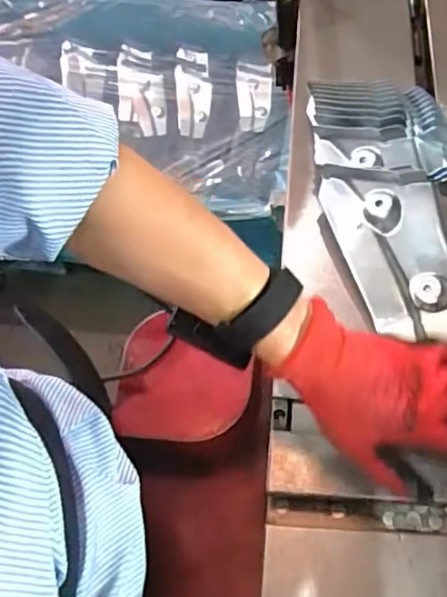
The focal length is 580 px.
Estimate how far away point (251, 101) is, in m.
1.586
